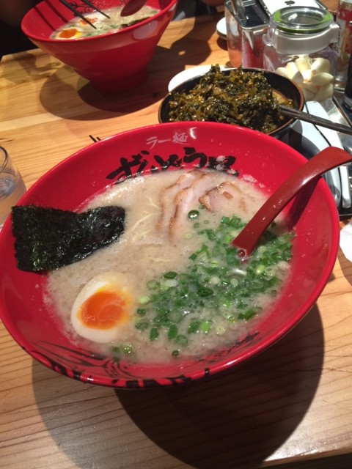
* **camera depth of the pickled green vegetable (centimeters):** 57.1
* **camera-to-ramen noodle located at [172, 269] distance (centimeters):** 47.4
* **depth at the jar lid located at [301, 30] (centimeters):** 60.5
* **lens-to-spot at pixel [288, 377] distance (centimeters):** 44.2
* **the soft-boiled egg half located at [103, 307] observed depth (centimeters):** 45.7
* **the spot at pixel [303, 56] camera range (centimeters):** 63.2
* **farther of the spot at pixel [80, 124] and the black bowl located at [272, 81]:** spot at pixel [80, 124]
